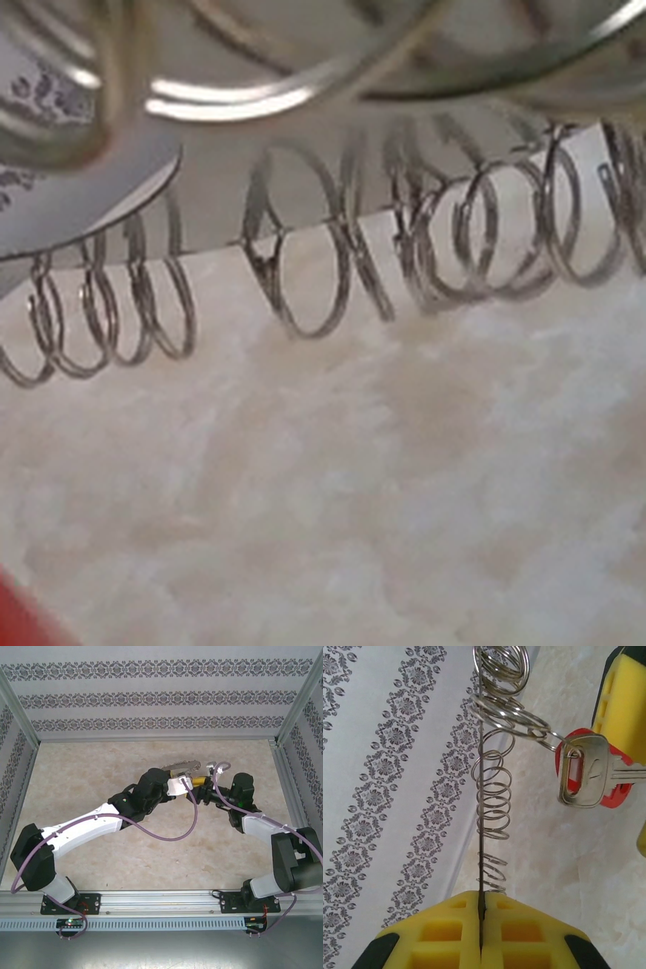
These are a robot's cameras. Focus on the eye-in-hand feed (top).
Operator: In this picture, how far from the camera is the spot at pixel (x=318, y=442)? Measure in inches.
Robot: About 18.7 inches from the camera.
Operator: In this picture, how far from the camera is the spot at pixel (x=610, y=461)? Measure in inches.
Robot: About 15.5 inches from the camera.
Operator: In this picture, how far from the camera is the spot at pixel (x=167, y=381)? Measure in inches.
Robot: About 22.4 inches from the camera.
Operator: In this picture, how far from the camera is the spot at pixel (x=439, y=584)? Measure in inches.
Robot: About 15.1 inches from the camera.
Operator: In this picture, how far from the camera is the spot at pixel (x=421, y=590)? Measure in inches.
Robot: About 15.2 inches from the camera.
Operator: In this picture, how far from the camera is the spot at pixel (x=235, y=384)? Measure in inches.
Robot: About 21.1 inches from the camera.
